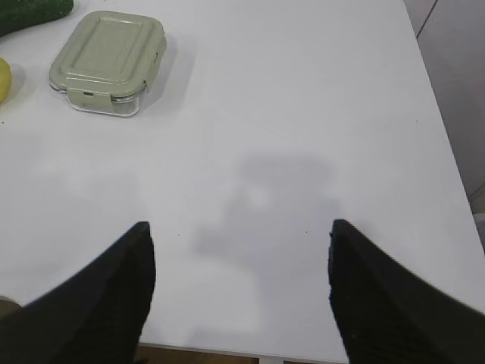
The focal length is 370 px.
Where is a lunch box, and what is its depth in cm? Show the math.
Location: (108, 61)
Edge pixels: (68, 38), (152, 84)
Span in pixels = sqrt((152 - 68)^2 + (84 - 38)^2) = 96 px
Actual span ≈ 10.7 cm
Depth = focal length * actual span / span in pixels = 370 * 10.7 / 96 = 41.2 cm
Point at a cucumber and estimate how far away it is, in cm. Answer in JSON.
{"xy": [34, 14], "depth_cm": 50.8}
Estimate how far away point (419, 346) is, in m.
0.063
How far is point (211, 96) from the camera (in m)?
0.471
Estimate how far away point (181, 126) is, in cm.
43.8
